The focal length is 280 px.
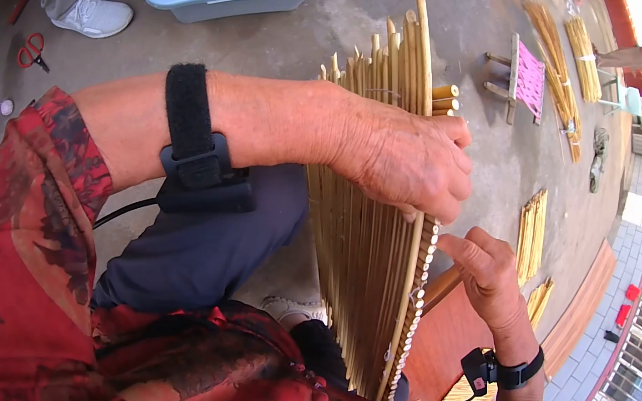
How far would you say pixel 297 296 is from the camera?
0.771 meters

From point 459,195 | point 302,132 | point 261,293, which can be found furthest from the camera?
point 261,293

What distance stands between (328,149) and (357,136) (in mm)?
20

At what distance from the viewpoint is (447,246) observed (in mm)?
241

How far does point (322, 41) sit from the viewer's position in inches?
24.87

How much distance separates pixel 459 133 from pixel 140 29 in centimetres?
68.1

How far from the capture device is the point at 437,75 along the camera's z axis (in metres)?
0.755

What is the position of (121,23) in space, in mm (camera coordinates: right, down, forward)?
(-433, -400, 409)

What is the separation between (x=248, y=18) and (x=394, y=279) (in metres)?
0.629

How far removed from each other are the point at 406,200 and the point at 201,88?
5.64 inches

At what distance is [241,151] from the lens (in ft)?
0.473

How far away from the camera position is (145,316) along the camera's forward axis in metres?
0.249

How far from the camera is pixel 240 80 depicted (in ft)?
0.463

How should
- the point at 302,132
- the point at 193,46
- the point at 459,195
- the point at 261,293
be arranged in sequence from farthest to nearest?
the point at 261,293, the point at 193,46, the point at 459,195, the point at 302,132

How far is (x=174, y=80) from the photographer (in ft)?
0.388

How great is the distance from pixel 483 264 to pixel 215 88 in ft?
0.812

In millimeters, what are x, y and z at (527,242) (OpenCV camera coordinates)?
(1015, 204, 1084)

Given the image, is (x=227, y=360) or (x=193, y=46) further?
(x=193, y=46)

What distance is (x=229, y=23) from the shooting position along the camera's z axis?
0.532 meters

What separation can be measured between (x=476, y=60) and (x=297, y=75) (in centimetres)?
68.1

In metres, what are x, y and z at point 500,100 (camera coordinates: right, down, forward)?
(0.713, -0.379, 0.880)

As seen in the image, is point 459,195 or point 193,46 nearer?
point 459,195
